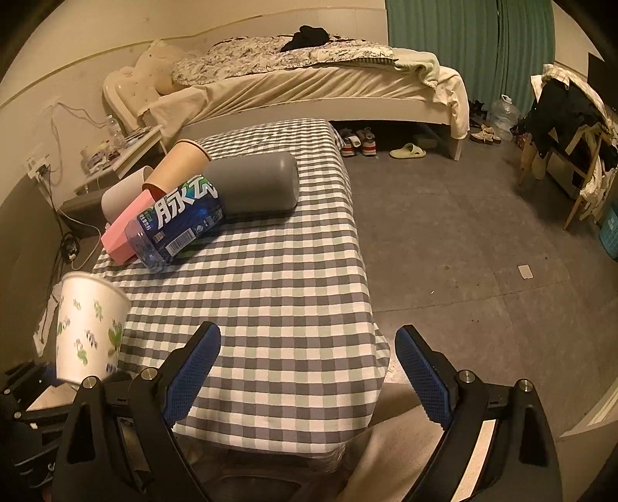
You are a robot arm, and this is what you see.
- Guess how far the blue-labelled plastic bottle is from the lens. Answer in centimetres. If it isn't there, say "null".
- 22 cm
- Is a grey-and-white checked cloth in the frame? (yes/no)
- Yes
